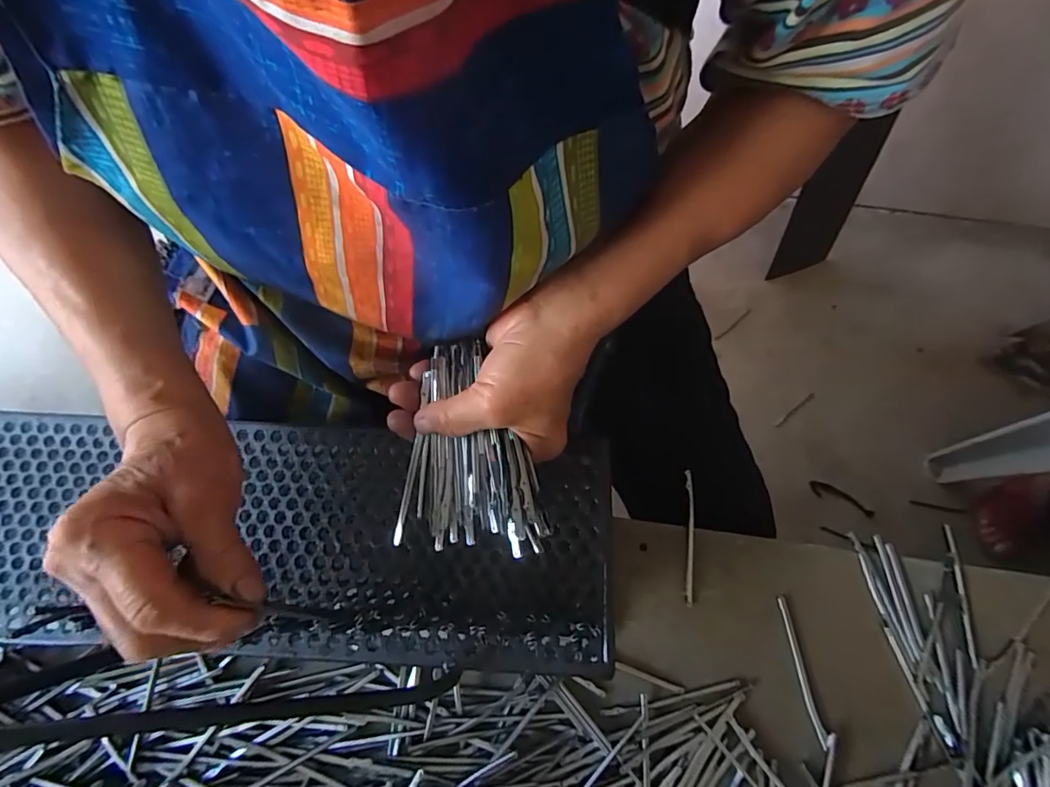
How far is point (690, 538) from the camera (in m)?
0.400
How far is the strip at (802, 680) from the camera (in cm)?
37.6
